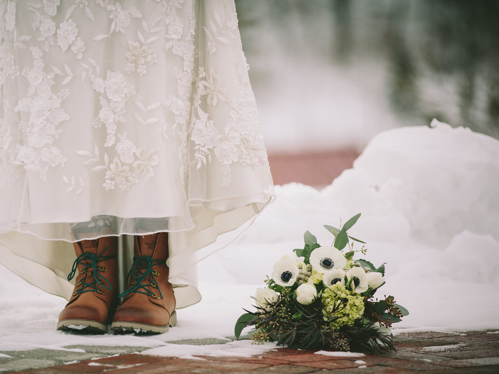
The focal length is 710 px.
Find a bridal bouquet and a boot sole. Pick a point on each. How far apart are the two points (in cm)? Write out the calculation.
Bridal bouquet: at (324, 299), depth ~ 121.8 cm
Boot sole: at (142, 326), depth ~ 130.5 cm
Offset in the image plane ~ 32.7 cm
Depth offset = 130.5 - 121.8 = 8.7 cm
Distance = sqrt(offset in the image plane**2 + depth offset**2) = sqrt(32.7**2 + 8.7**2) = 33.8 cm
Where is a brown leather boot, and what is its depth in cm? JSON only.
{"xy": [91, 288], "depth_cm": 138.4}
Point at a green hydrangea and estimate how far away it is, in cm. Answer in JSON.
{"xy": [341, 305], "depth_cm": 120.4}
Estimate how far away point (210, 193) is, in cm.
137.3
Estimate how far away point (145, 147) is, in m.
1.325
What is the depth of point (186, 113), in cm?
138.9
